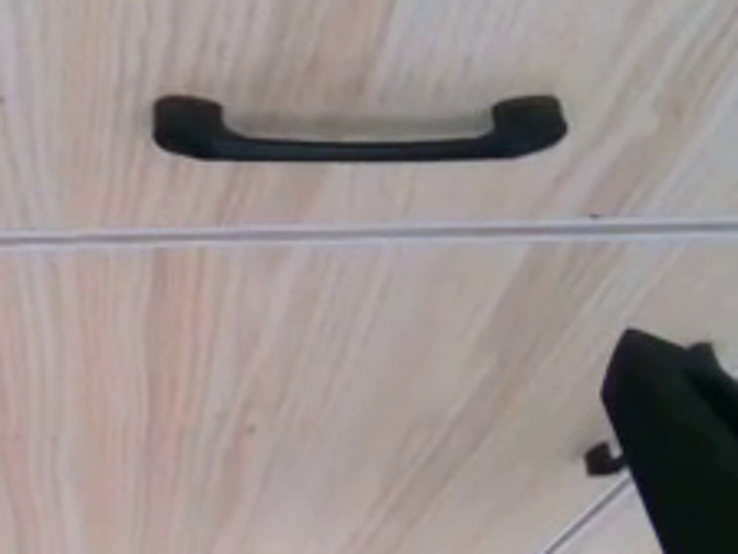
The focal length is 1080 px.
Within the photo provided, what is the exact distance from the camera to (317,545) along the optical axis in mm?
712

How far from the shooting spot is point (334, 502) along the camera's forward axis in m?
0.65

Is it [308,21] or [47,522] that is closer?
[308,21]

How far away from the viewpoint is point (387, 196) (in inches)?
16.09

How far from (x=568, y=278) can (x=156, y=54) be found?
0.705 feet

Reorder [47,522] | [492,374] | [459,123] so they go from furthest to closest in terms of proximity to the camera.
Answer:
[47,522] → [492,374] → [459,123]

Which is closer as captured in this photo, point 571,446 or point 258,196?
point 258,196

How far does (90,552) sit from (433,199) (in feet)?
1.25

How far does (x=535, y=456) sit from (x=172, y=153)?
35.0cm

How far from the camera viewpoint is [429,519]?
2.296 feet

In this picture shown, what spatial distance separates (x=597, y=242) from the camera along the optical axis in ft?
1.50

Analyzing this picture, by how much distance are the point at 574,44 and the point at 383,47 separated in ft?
0.19

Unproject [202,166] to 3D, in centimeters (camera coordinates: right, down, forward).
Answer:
(-5.7, -3.7, 37.5)

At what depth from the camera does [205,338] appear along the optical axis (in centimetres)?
47.0

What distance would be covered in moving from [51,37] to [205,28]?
0.04 meters

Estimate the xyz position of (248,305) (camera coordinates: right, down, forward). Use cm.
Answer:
(-5.0, 1.1, 45.4)

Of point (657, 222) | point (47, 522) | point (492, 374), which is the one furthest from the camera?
point (47, 522)

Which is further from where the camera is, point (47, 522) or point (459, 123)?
point (47, 522)

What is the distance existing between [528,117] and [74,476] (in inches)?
12.88

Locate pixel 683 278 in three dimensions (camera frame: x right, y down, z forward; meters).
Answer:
(0.124, 0.003, 0.491)

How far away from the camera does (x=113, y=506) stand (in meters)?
0.61

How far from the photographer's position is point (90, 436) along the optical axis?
0.53 m

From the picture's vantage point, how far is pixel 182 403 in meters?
0.52
